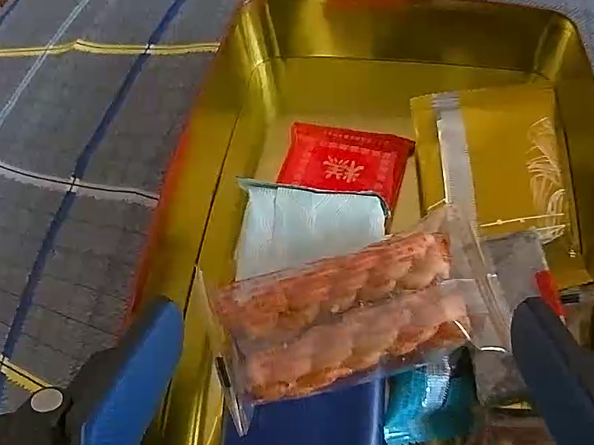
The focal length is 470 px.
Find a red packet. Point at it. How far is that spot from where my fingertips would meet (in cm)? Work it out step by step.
Where the fingertips would meet: at (346, 297), depth ≈ 13.1 cm
Red packet: at (325, 157), depth ≈ 21.2 cm
Ahead = object depth − fingertip depth = 21.2 − 13.1 = 8.1 cm
Right of the fingertips ≈ -1.0 cm
Down from the fingertips ≈ -4.3 cm
Total distance = √(ahead² + right² + down²) = √(8.1² + (-1.0)² + (-4.3)²) = 9.2 cm
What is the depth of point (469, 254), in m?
0.15
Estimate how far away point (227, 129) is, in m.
0.23
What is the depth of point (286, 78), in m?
0.26
